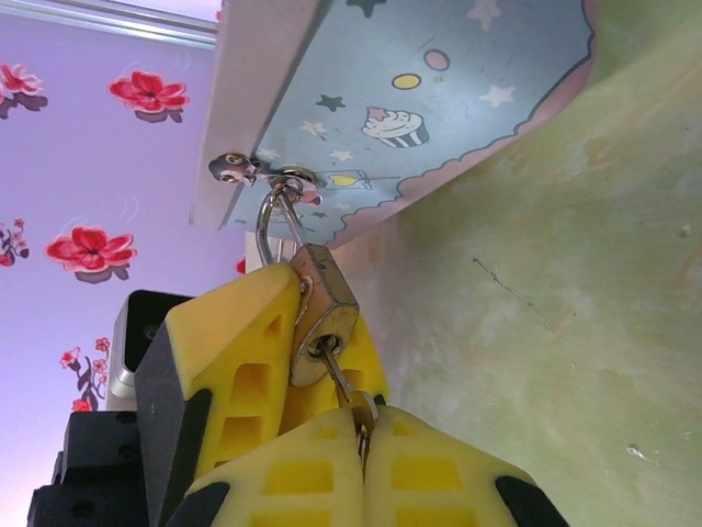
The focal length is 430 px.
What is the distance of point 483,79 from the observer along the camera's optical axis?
0.095 m

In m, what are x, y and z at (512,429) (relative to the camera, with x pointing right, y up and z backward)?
(0.055, -0.057, -0.146)

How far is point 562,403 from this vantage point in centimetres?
12.7

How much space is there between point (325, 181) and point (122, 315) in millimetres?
107

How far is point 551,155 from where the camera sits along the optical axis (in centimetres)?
13.1

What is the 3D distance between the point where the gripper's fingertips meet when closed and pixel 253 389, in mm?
31

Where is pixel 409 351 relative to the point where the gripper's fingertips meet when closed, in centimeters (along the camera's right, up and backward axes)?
(2.5, -0.6, -11.7)

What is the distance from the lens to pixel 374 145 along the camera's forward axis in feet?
0.410

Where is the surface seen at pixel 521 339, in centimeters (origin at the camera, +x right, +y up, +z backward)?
(5.6, -2.5, -14.2)

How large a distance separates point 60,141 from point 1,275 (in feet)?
0.709

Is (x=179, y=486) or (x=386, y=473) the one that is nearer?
(x=386, y=473)

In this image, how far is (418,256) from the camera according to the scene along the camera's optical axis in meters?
0.202

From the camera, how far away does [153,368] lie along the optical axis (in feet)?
0.398

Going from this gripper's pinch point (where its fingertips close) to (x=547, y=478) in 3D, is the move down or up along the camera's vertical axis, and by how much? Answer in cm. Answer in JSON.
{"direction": "down", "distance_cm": 3.0}

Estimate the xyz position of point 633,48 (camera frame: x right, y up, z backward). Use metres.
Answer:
(0.071, 0.054, -0.107)

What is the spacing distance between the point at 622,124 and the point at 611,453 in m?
0.087

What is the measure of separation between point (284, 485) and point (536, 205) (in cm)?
11.0

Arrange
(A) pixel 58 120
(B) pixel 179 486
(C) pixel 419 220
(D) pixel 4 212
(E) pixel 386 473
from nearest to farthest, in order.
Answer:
(E) pixel 386 473 < (B) pixel 179 486 < (C) pixel 419 220 < (D) pixel 4 212 < (A) pixel 58 120

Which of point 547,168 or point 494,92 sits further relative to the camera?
point 547,168

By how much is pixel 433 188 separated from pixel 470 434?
0.097m

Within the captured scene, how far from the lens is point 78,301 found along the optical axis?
0.632 m

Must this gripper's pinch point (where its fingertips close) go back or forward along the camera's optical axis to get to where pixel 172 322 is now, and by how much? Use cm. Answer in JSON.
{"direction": "forward", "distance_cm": 2.3}

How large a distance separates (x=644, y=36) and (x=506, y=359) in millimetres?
102

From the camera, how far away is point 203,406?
0.097 meters

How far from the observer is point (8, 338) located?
59.4cm

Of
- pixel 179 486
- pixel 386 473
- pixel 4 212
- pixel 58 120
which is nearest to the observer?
pixel 386 473
